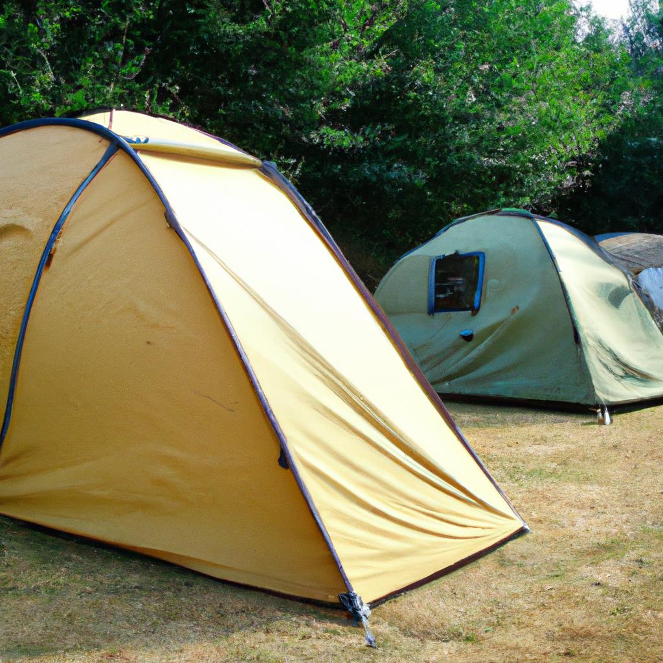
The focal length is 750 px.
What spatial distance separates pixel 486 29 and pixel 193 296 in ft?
36.8

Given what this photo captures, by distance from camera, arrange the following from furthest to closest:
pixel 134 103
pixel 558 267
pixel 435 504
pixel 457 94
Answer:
pixel 457 94 > pixel 134 103 > pixel 558 267 > pixel 435 504

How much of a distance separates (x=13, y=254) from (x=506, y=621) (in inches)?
110

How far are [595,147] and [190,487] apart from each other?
13.2m

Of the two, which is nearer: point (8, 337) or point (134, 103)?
point (8, 337)

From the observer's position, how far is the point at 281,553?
298cm

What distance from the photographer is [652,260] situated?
327 inches

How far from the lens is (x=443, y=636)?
2840 mm

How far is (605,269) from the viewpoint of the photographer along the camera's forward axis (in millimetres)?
7574

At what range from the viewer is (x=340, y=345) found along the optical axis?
3561mm

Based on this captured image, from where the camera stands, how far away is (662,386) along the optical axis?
7195mm

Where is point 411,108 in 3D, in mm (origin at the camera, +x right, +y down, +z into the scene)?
(1332, -3716, 12555)

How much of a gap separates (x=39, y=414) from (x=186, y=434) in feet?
2.60

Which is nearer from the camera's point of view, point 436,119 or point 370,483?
point 370,483

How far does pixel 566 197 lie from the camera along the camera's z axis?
1480 cm

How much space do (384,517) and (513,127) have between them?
1055cm

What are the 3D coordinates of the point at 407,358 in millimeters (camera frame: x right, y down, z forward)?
(400, 141, 3965)

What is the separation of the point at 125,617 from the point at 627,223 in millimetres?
13153

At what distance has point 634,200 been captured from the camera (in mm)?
13906

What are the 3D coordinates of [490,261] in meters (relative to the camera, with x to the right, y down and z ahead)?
(1.57, -0.69, 7.45)

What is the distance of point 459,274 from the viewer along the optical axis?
7.61 m

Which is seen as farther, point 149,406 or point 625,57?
point 625,57

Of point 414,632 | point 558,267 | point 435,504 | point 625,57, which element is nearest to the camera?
point 414,632
